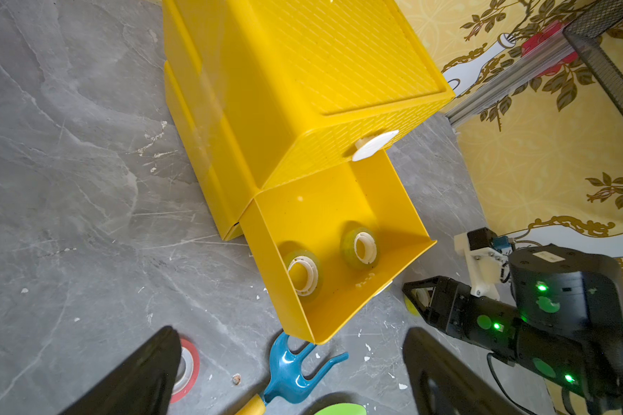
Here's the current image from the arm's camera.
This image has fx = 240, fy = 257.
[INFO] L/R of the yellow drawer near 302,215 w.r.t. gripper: Right.
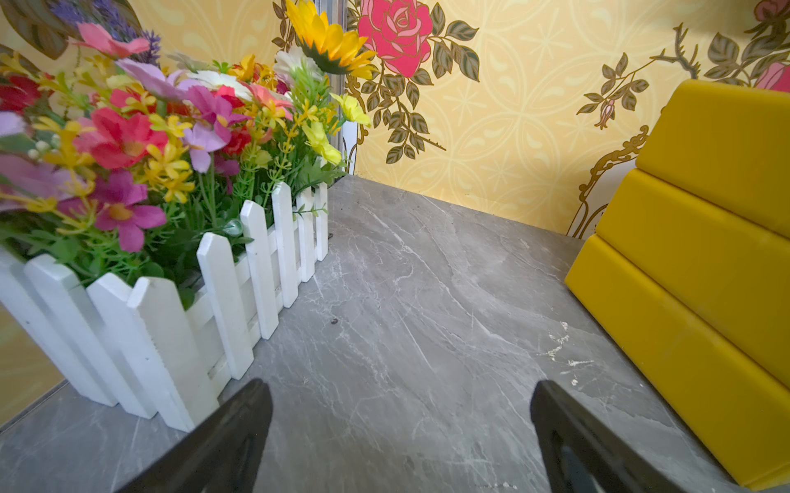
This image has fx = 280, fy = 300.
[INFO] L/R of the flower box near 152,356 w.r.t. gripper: Left.
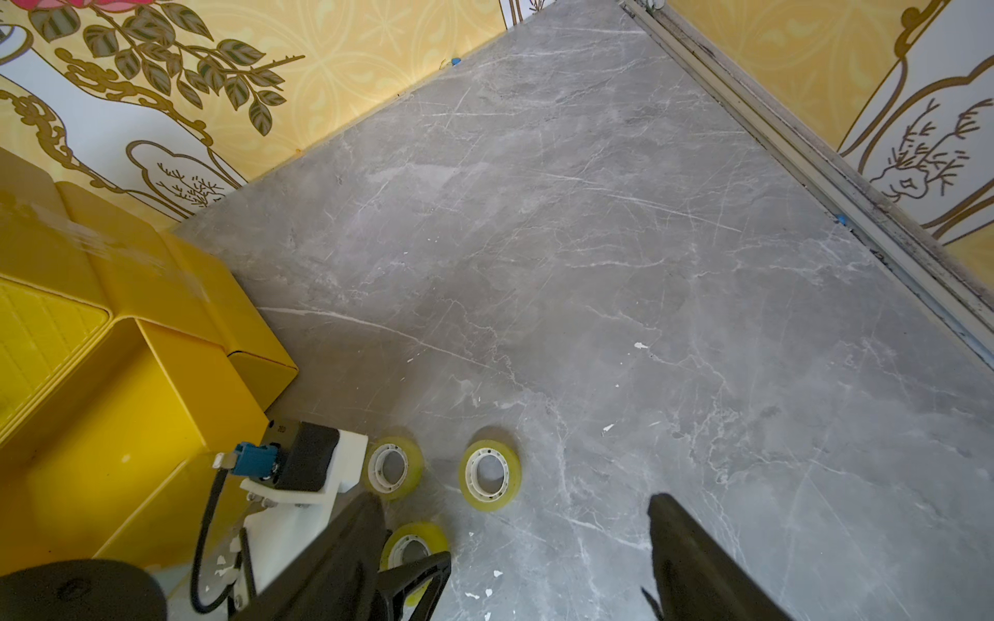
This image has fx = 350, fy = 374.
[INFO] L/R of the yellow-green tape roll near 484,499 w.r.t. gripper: Left.
